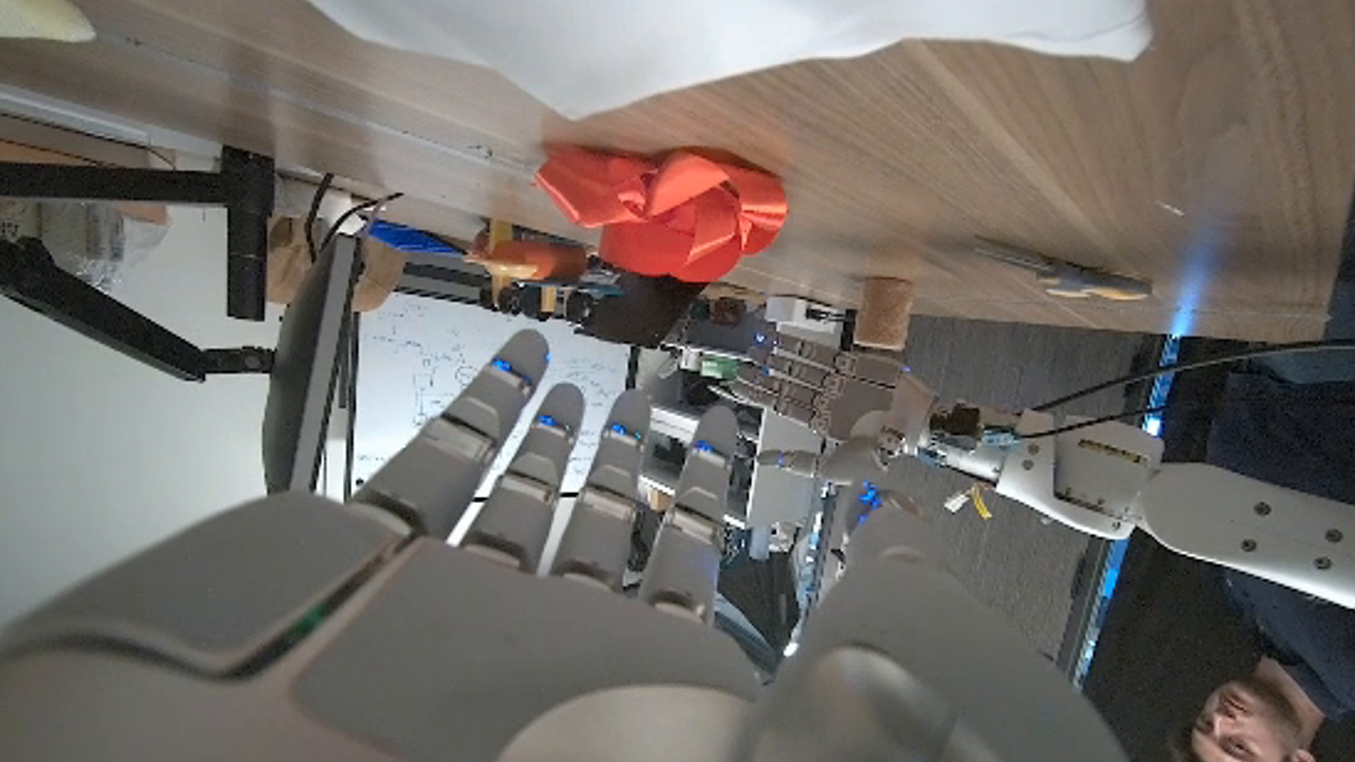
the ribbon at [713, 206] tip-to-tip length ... 16 cm
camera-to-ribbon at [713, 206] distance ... 39 cm
